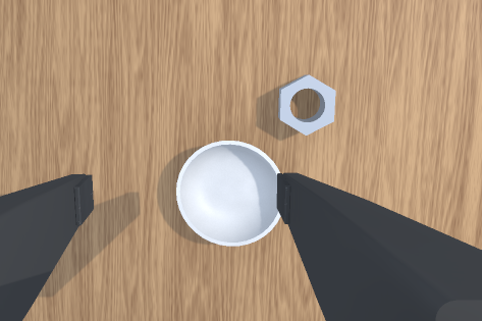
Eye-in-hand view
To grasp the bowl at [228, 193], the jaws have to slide right.
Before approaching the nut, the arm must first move 9cm right and 2cm up.
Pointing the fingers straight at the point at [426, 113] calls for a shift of 18cm right and 2cm up.
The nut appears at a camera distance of 26cm.
